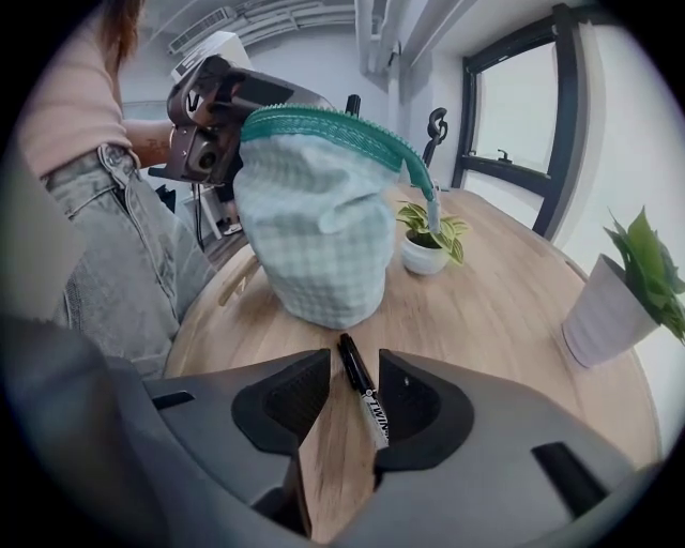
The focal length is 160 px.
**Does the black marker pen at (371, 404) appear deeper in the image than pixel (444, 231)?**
No.

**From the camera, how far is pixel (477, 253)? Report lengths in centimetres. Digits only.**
22.8

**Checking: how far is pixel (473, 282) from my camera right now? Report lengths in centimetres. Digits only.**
17.8

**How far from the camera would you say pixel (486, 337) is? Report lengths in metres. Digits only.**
0.120

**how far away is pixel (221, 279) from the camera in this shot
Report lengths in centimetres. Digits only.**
20.2

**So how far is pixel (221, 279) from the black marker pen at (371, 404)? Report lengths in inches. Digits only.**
9.8

